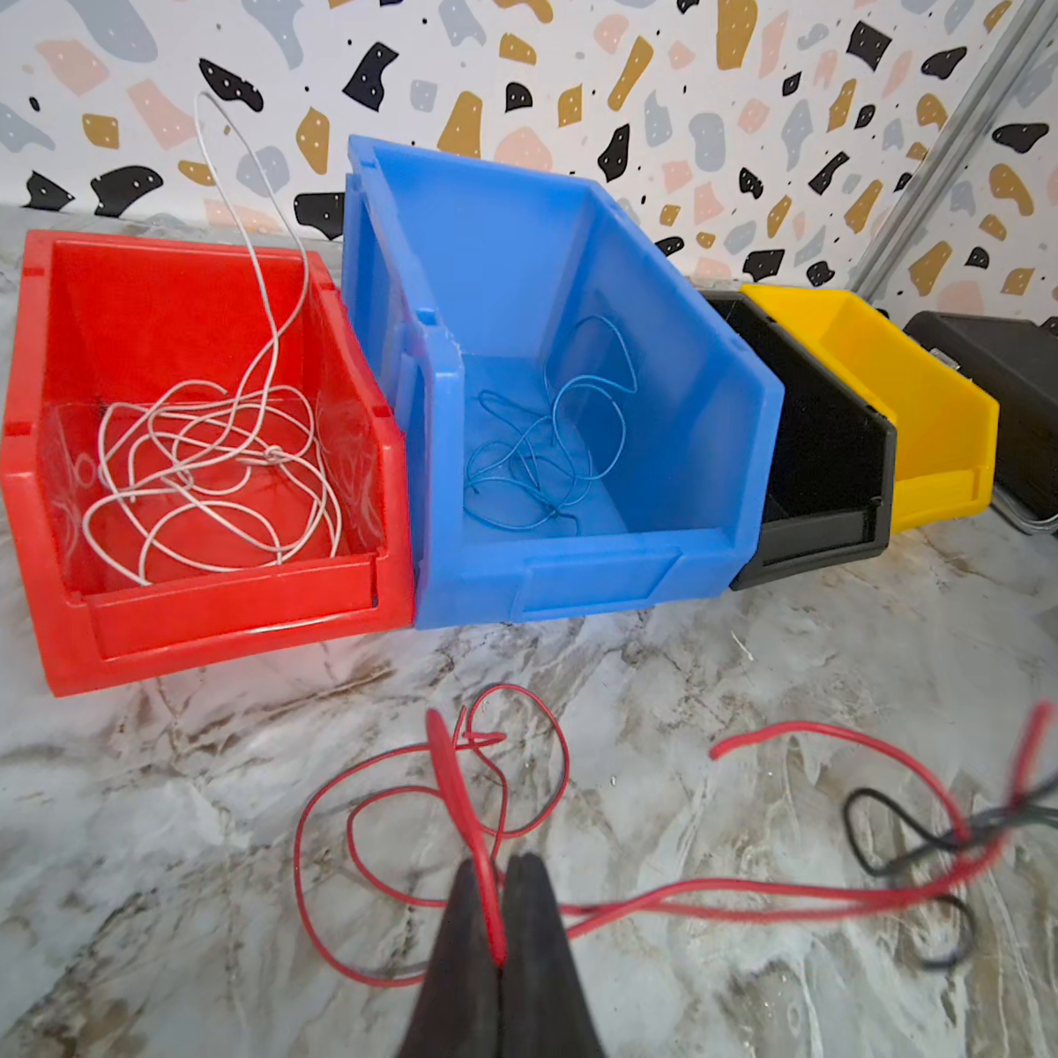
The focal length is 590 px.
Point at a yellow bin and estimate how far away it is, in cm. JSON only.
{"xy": [936, 406], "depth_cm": 40.5}
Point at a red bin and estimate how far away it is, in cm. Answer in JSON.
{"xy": [137, 314], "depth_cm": 27.0}
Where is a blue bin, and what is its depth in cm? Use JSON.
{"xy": [489, 255], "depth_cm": 35.8}
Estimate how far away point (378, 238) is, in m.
0.250
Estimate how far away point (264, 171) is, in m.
0.454
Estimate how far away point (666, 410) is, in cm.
30.3
